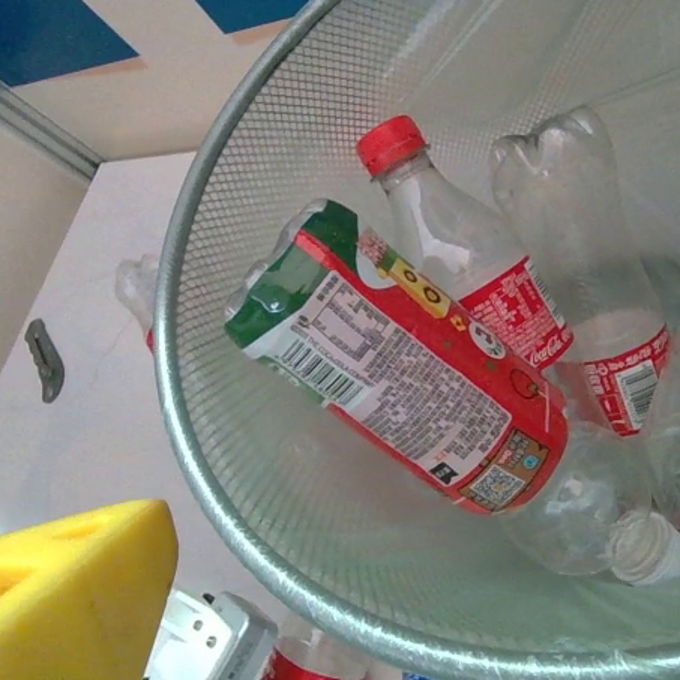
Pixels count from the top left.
Imagine someone sliding the cap at (397, 138) over to the bottle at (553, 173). Right or left, in the image? Format: JSON Answer: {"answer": "right"}
Quick check: is the cap at (397, 138) less than 0.04 metres wide? Format: JSON Answer: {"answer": true}
